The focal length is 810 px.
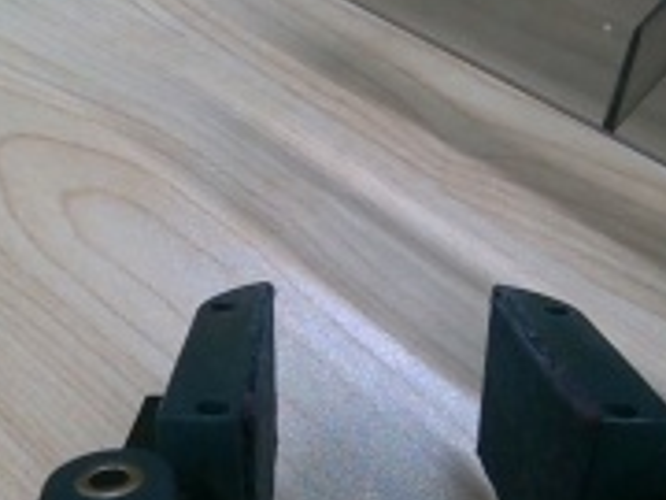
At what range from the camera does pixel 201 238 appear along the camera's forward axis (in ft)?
0.457

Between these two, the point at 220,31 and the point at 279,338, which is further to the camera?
the point at 220,31

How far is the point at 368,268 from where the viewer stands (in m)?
0.135

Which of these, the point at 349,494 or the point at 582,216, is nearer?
the point at 349,494

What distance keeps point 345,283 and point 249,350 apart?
2.07 inches

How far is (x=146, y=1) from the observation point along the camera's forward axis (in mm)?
183

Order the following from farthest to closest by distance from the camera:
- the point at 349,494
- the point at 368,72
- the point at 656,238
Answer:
1. the point at 368,72
2. the point at 656,238
3. the point at 349,494

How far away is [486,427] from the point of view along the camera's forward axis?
111 mm

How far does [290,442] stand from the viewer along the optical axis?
0.115 metres

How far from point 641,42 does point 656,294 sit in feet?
0.153

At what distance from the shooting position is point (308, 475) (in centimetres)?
11.2

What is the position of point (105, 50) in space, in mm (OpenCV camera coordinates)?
(-48, -42, 172)

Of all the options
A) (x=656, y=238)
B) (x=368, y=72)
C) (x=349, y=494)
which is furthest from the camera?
(x=368, y=72)

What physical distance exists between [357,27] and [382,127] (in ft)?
0.100

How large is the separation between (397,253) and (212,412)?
0.070 metres

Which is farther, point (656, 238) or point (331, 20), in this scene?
point (331, 20)

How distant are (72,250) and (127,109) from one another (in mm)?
36

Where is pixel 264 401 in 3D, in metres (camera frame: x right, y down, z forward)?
(-0.007, 0.016, 0.083)

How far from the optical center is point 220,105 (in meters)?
0.160

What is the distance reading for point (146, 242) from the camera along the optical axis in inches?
5.47

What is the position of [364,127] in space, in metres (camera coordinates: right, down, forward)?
(0.006, -0.023, 0.156)

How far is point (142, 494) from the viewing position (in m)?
0.064
